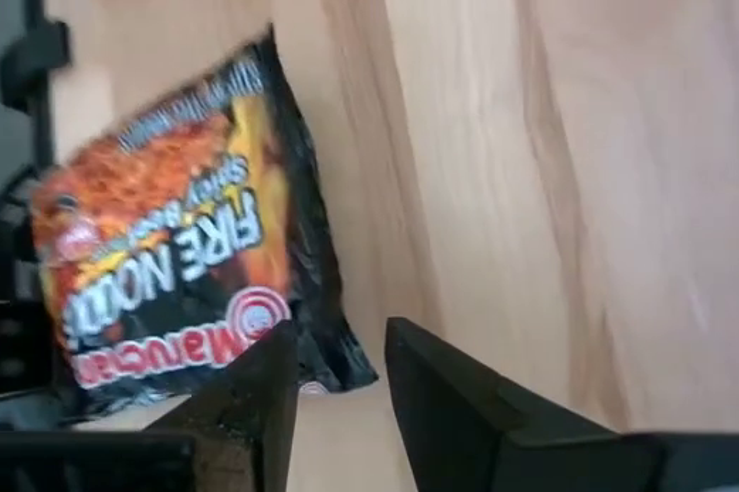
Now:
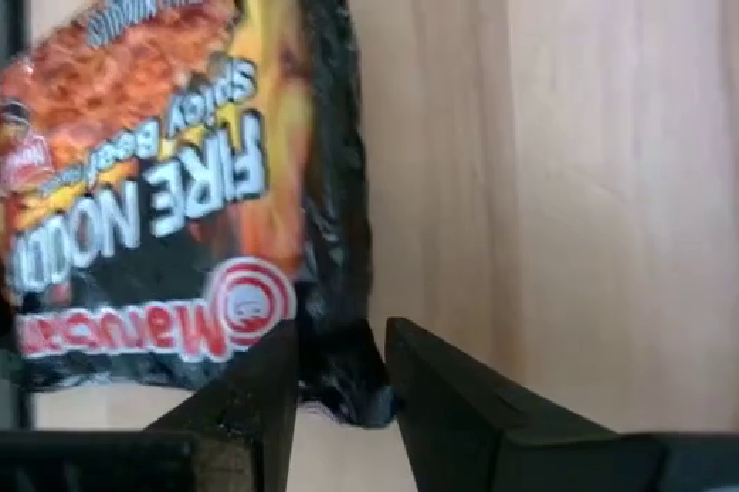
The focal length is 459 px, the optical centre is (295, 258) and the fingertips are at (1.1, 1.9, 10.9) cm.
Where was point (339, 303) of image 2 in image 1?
[320, 312]
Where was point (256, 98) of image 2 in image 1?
[249, 180]
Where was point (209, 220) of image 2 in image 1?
[224, 265]
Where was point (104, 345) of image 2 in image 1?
[150, 366]
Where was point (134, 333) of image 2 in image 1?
[174, 354]
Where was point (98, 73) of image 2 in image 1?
[131, 170]
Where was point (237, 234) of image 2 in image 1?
[245, 272]
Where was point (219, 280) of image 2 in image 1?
[234, 305]
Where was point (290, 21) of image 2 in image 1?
[267, 129]
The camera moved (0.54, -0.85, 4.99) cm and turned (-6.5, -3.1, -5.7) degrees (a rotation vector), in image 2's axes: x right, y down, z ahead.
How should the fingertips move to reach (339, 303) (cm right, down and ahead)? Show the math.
Match in image 1: (320, 312)
Lens distortion: small
With the camera's turn undone = (320, 312) rotated by (6.5, 3.1, 5.7) degrees = (342, 263)
Parallax in y = 263 - 303 = -40 px
Pixels from centre = 263 - 258 = 5 px
Depth = (focal length * move down - pixels from centre * move ahead) / parallax = (459 * (-0.85) - 5 * 4.99) / (-40) = (-390.15 - 24.95) / (-40) = -415.1 / (-40) = 10.4 cm
Right of the camera = (x - centre x) * depth / focal length = (339 - 295) * 10.4 / 459 = 1.0 cm
Down from the camera = (y - centre y) * depth / focal length = (303 - 258) * 10.4 / 459 = 1.0 cm
From the fingertips = (right, down, depth) - fingertips = (1.0, 1.0, 10.4) - (1.1, 1.9, 10.9) = (-0.1, -0.9, -0.5) cm
Is that point where the fingertips would close? yes
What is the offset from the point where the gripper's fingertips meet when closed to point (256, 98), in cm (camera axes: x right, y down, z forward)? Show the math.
Match in image 1: (249, 180)
Lens distortion: small
With the camera's turn undone = (249, 180) rotated by (6.5, 3.1, 5.7) degrees = (284, 122)
Parallax in x = 284 - 256 = 28 px
Pixels from centre = 284 - 295 = -11 px
Depth = (focal length * move right - pixels from centre * move ahead) / parallax = (459 * 0.54 - (-11) * 4.99) / 28 = (247.86 - (-54.89)) / 28 = 302.75 / 28 = 10.8 cm
Right of the camera = (x - centre x) * depth / focal length = (256 - 295) * 10.8 / 459 = -0.9 cm
Down from the camera = (y - centre y) * depth / focal length = (98 - 258) * 10.8 / 459 = -3.8 cm
From the fingertips = (right, down, depth) - fingertips = (-0.9, -3.8, 10.8) - (1.1, 1.9, 10.9) = (-2.0, -5.7, -0.1) cm
Is that point where the fingertips would close? no
